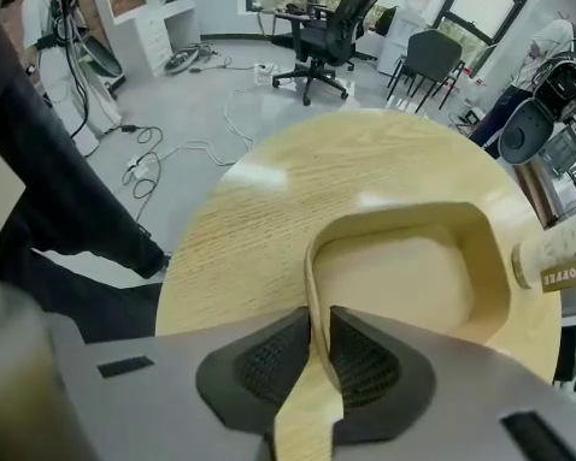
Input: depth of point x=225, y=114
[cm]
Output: Somewhere near 118 cm.
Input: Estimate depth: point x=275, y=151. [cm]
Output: That's 17 cm.
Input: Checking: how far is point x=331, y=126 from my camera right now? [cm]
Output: Point x=331, y=126 sits about 18 cm away.
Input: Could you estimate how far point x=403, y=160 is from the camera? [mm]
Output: Maybe 170 mm.
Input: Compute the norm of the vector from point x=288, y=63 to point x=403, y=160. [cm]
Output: My estimate is 220 cm.
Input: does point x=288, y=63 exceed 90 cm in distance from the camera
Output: Yes
